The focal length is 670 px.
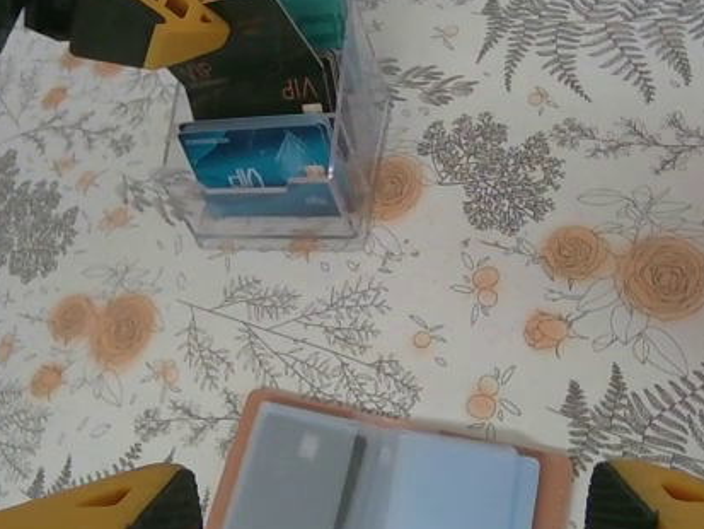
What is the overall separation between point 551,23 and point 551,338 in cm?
17.9

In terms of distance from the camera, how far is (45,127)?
0.50m

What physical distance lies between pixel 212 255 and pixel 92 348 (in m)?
0.09

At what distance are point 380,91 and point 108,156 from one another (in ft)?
0.65

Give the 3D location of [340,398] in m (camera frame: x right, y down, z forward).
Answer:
(-0.005, 0.064, 0.326)

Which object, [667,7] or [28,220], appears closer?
[667,7]

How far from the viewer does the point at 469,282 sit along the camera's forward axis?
32.2 cm

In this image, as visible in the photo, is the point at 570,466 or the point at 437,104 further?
the point at 437,104

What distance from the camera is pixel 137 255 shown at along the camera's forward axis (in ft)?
1.36

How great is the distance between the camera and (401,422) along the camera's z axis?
0.31 metres

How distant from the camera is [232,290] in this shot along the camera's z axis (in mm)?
375

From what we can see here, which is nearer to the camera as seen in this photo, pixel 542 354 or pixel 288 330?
pixel 542 354

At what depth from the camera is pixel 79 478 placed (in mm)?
368

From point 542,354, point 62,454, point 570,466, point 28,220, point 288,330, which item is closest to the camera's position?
point 570,466

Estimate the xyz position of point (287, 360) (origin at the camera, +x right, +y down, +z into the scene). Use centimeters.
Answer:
(-3.2, 4.9, 34.6)

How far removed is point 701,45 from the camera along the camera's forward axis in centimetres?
32.1

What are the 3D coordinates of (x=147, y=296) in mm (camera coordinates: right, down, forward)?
(-118, 18, 399)

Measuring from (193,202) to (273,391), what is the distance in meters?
0.14

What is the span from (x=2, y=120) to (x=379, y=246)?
1.127ft

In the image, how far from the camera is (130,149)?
0.45m

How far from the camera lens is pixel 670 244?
29.1 centimetres

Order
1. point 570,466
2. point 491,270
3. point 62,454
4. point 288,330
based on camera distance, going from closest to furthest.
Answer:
1. point 570,466
2. point 491,270
3. point 288,330
4. point 62,454

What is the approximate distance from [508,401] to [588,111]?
151 millimetres
